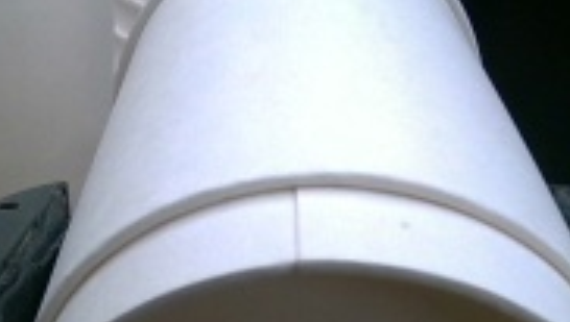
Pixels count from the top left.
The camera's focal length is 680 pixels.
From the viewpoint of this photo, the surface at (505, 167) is 7.7 centimetres away.
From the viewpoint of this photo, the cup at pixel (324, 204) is 6.4 centimetres away.
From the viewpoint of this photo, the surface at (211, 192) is 6.7 centimetres away.
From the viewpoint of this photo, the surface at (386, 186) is 6.6 centimetres away.
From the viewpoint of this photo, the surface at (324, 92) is 7.9 centimetres away.
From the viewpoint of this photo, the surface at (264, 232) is 6.2 centimetres away.
